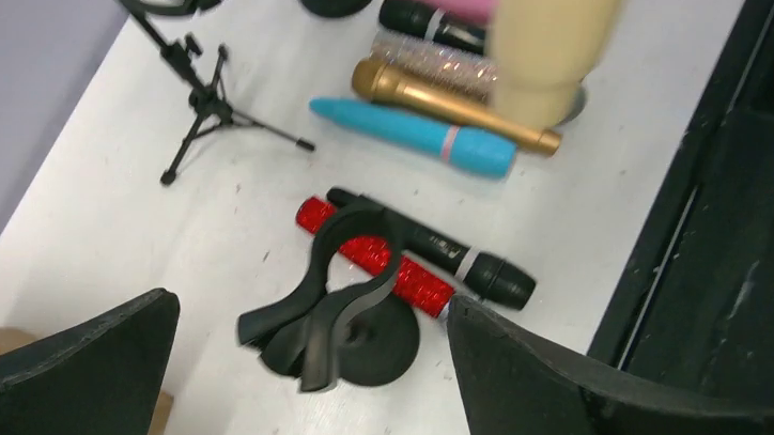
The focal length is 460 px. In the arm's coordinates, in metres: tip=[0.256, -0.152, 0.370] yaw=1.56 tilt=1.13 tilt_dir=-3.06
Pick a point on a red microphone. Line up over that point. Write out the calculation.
Red microphone: pixel (420, 288)
Going straight down, the gripper lands at: (343, 321)
Offset right in the picture ≈ 0.037 m
Offset up in the picture ≈ 0.053 m
Picture right, in the arm's axes = (cos(yaw), sin(yaw)) = (cos(1.56), sin(1.56)) = (0.011, 1.000)
Picture up, in the arm's axes = (-sin(yaw), cos(yaw)) = (-1.000, 0.011)
Move = offset right × picture right + offset up × picture up = 0.037 × (0.011, 1.000) + 0.053 × (-1.000, 0.011) = (-0.053, 0.038) m
New position = tip + move = (0.256, -0.152) + (-0.053, 0.038) = (0.203, -0.114) m
Distance to move = √((-0.053)² + 0.038²) = 0.065 m
Already lined up (within 0.02 m)? 0.065 ≥ 0.02, so no
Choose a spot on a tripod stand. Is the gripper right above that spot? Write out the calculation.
Tripod stand: pixel (210, 105)
Going straight down, the gripper lands at: (343, 321)
Offset right in the picture ≈ -0.185 m
Offset up in the picture ≈ 0.255 m
Picture right, in the arm's axes = (cos(yaw), sin(yaw)) = (cos(1.56), sin(1.56)) = (0.011, 1.000)
Picture up, in the arm's axes = (-sin(yaw), cos(yaw)) = (-1.000, 0.011)
Move = offset right × picture right + offset up × picture up = -0.185 × (0.011, 1.000) + 0.255 × (-1.000, 0.011) = (-0.257, -0.182) m
New position = tip + move = (0.256, -0.152) + (-0.257, -0.182) = (-0.001, -0.334) m
Distance to move = √((-0.257)² + (-0.182)²) = 0.315 m
Lined up (within 0.02 m)? 0.315 ≥ 0.02, so no
